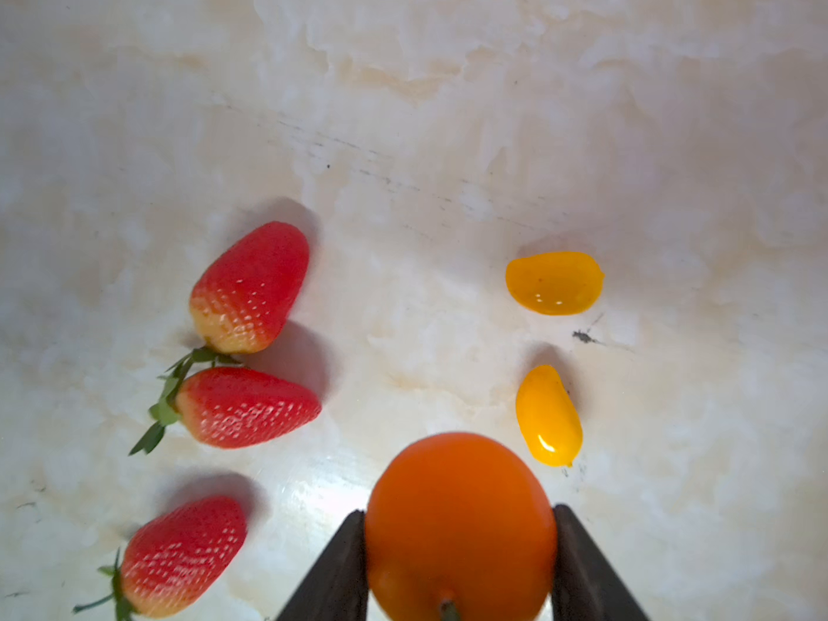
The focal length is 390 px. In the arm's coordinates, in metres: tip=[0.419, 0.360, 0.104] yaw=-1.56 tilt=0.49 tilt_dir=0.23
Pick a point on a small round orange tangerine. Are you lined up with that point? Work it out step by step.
Small round orange tangerine: pixel (460, 527)
Spot straight below the gripper: (463, 534)
Offset right in the image ≈ 0.001 m
Offset up in the image ≈ 0.010 m
Image right, in the arm's axes = (cos(yaw), sin(yaw)) = (cos(-1.56), sin(-1.56)) = (0.011, -1.000)
Image up, in the arm's axes = (-sin(yaw), cos(yaw)) = (1.000, 0.011)
Move = offset right × image right + offset up × image up = 0.001 × (0.011, -1.000) + 0.010 × (1.000, 0.011) = (0.010, -0.001) m
Target = tip + move = (0.419, 0.360) + (0.010, -0.001) = (0.429, 0.359) m
Length of the move = √(0.010² + (-0.001)²) = 0.010 m
Lined up (within 0.02 m)? 0.010 < 0.02, so yes
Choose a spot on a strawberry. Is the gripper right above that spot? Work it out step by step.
Strawberry: pixel (182, 549)
Spot straight below the gripper: (463, 534)
Offset right in the image ≈ -0.134 m
Offset up in the image ≈ -0.050 m
Image right, in the arm's axes = (cos(yaw), sin(yaw)) = (cos(-1.56), sin(-1.56)) = (0.011, -1.000)
Image up, in the arm's axes = (-sin(yaw), cos(yaw)) = (1.000, 0.011)
Move = offset right × image right + offset up × image up = -0.134 × (0.011, -1.000) + (-0.050) × (1.000, 0.011) = (-0.051, 0.133) m
Target = tip + move = (0.419, 0.360) + (-0.051, 0.133) = (0.368, 0.493) m
Length of the move = √((-0.051)² + 0.133²) = 0.142 m
Lined up (within 0.02 m)? 0.142 ≥ 0.02, so no
